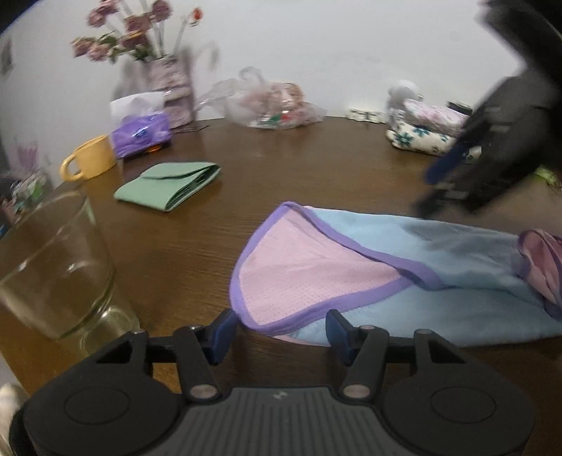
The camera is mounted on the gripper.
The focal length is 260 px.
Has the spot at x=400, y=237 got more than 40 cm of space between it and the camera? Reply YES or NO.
NO
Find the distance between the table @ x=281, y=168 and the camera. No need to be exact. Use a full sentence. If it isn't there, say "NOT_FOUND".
Looking through the camera, the table @ x=281, y=168 is about 36 cm away.
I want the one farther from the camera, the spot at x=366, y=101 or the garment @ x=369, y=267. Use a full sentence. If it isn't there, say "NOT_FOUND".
Of the spot at x=366, y=101 and the garment @ x=369, y=267, the one farther from the camera is the spot at x=366, y=101.
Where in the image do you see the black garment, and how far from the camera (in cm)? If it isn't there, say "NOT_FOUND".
NOT_FOUND
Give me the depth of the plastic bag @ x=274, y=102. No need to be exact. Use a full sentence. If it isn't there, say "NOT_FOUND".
The depth of the plastic bag @ x=274, y=102 is 52 cm.
